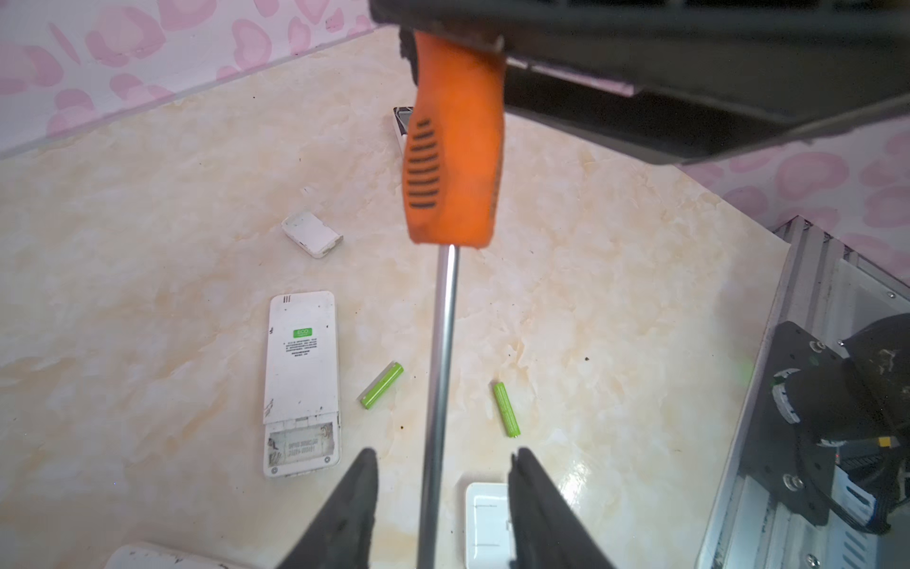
Operator: To keep the white remote control near (301, 384) in view, which half of the photo should you cover, the left or right?
Robot: right
Operator: If this photo were flipped left to right, which half would the white remote control near (301, 384) appear in, right or left?
Robot: right
